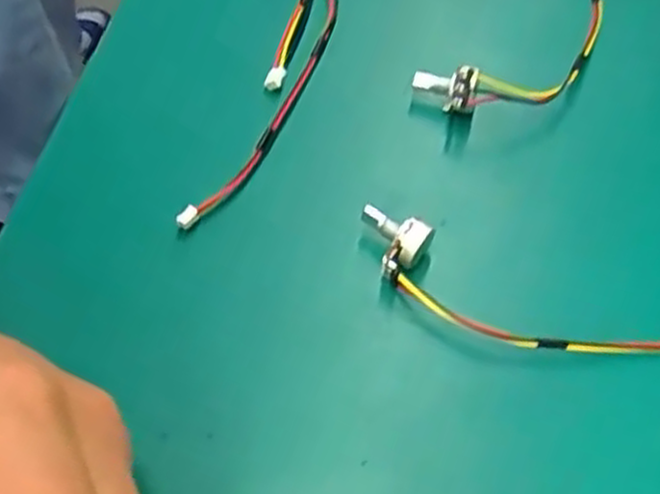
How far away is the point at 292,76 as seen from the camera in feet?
1.013

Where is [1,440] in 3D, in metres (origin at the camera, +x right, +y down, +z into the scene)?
(-0.065, 0.039, 0.154)

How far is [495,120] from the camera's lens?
293 millimetres

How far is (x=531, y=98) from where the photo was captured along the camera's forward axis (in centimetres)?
28.7

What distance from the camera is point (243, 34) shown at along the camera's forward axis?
363mm

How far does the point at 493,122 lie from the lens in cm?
29.4

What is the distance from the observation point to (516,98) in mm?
287

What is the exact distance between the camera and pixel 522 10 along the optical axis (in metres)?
0.335

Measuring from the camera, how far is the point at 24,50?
98.0cm

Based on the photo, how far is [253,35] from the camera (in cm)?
36.0
